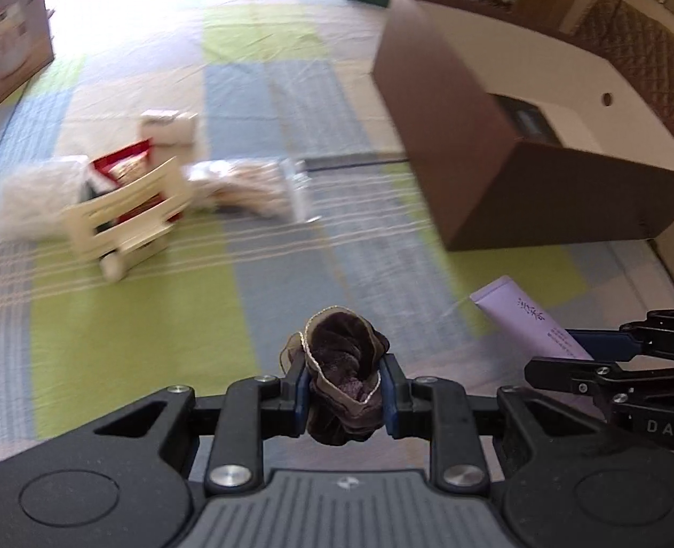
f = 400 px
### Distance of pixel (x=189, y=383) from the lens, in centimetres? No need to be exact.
21 cm

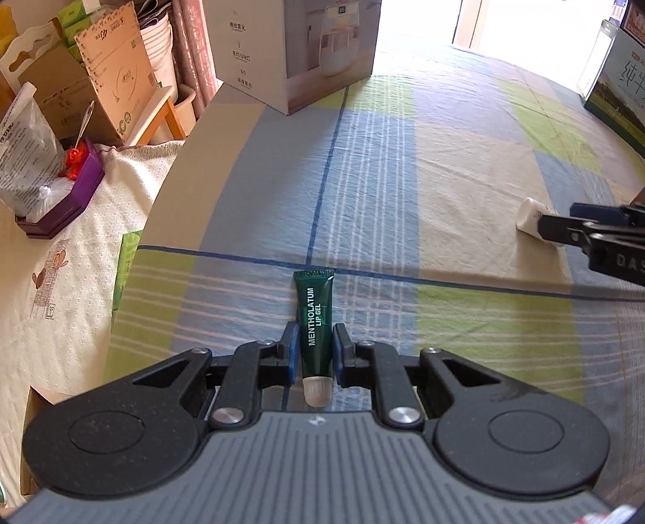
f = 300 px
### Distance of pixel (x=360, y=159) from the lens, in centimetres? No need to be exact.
23 cm

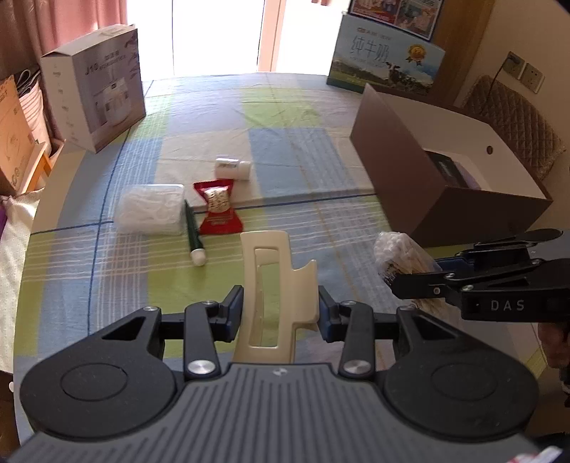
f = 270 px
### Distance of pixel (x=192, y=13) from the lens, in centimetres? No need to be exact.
109 cm

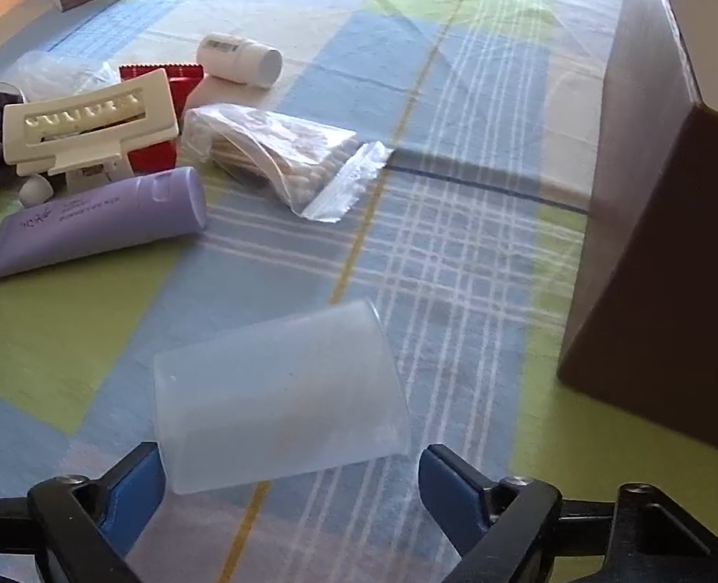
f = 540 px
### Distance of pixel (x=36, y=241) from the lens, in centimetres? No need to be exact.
21 cm

